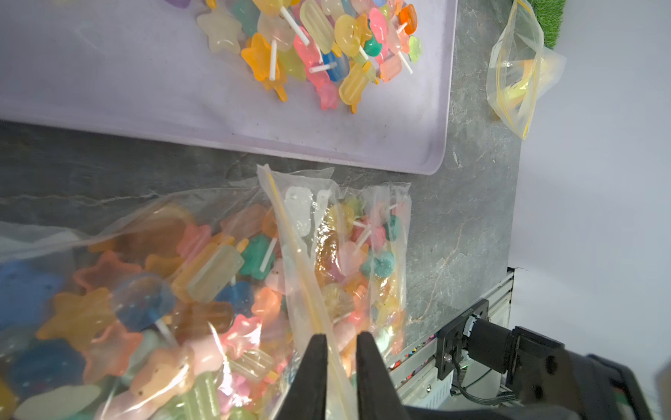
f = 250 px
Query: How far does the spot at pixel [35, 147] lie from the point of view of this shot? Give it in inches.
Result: 3.7 in
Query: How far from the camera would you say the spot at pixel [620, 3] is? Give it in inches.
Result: 19.0 in
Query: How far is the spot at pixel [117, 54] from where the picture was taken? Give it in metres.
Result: 0.103 m
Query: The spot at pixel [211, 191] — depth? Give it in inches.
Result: 5.3 in
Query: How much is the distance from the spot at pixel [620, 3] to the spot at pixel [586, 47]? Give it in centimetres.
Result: 7.8 cm
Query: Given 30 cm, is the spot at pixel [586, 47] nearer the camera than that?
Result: no
